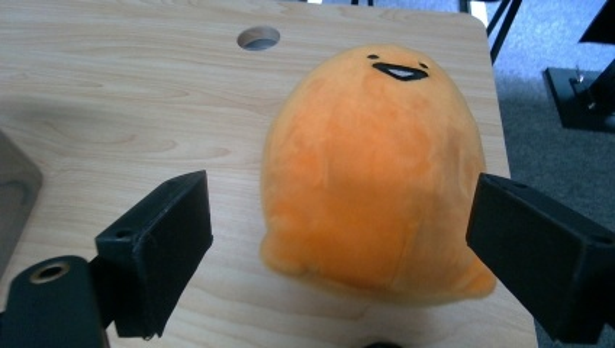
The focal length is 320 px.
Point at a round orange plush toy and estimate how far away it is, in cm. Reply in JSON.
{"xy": [373, 167], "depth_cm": 13.0}
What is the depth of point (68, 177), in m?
0.262
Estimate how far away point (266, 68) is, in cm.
32.9
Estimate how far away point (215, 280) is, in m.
0.207
